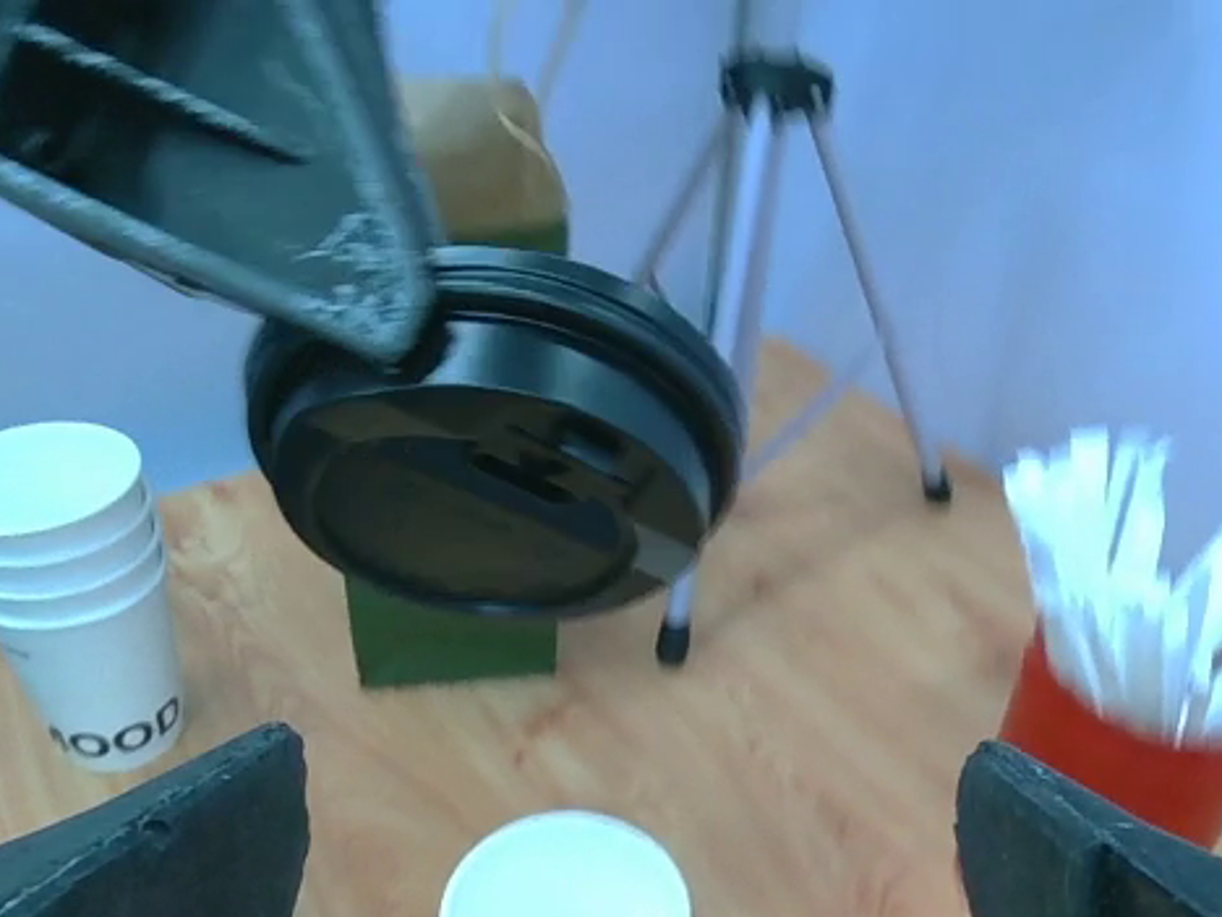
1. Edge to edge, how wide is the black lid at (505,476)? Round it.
0.08 m.
